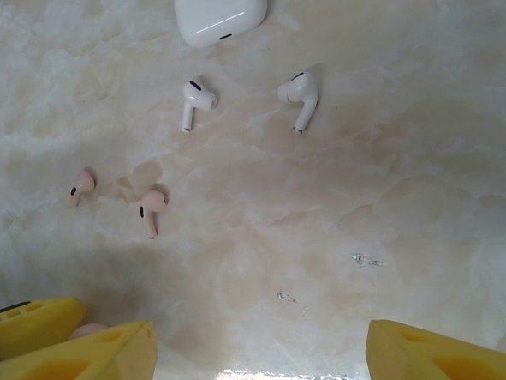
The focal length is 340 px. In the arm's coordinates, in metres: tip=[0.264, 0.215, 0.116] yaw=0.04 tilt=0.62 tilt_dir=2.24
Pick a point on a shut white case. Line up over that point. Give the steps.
Shut white case: pixel (218, 17)
Going straight down, the gripper lands at: (332, 277)
Error right in the picture ≈ -0.062 m
Error up in the picture ≈ 0.155 m
Picture right, in the arm's axes = (cos(yaw), sin(yaw)) = (cos(0.04), sin(0.04)) = (0.999, 0.040)
Picture up, in the arm's axes = (-sin(yaw), cos(yaw)) = (-0.040, 0.999)
Move = error right × picture right + error up × picture up = -0.062 × (0.999, 0.040) + 0.155 × (-0.040, 0.999) = (-0.068, 0.152) m
Target = tip + move = (0.264, 0.215) + (-0.068, 0.152) = (0.196, 0.367) m
Distance to move = √((-0.068)² + 0.152²) = 0.167 m
Lined up before the move (within 0.02 m)? 0.167 ≥ 0.02, so no
